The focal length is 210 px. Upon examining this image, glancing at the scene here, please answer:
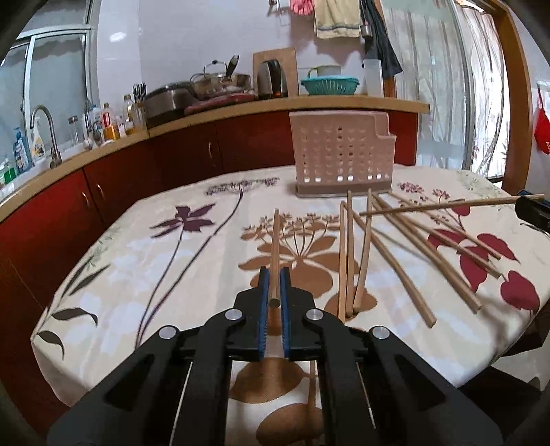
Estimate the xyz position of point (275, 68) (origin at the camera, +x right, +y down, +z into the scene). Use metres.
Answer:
(0.001, -0.706, 0.787)

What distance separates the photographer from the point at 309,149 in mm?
325

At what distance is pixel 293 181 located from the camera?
0.447 metres

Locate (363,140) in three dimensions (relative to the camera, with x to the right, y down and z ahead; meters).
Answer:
(0.145, -0.132, 0.306)

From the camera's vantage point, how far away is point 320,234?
0.270 metres

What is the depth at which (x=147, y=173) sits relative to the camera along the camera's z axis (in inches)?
32.26

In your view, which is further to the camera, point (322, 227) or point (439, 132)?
point (439, 132)

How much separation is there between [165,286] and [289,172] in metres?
0.389

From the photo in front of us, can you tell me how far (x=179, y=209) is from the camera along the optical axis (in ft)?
1.298

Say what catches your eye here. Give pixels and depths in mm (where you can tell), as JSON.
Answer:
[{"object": "single chopstick", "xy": [274, 247]}, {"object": "pink perforated holder", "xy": [339, 156], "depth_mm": 327}, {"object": "flowered worktop", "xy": [137, 260], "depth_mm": 259}]

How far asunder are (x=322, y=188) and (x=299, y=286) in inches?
8.22

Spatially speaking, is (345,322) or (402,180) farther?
(402,180)

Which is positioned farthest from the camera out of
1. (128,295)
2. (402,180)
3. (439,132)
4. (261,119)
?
(439,132)

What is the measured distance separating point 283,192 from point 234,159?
1.503ft

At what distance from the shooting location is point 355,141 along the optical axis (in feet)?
1.012

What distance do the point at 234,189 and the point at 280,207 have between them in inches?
5.67

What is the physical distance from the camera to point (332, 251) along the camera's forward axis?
0.784ft

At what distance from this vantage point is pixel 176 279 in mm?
222
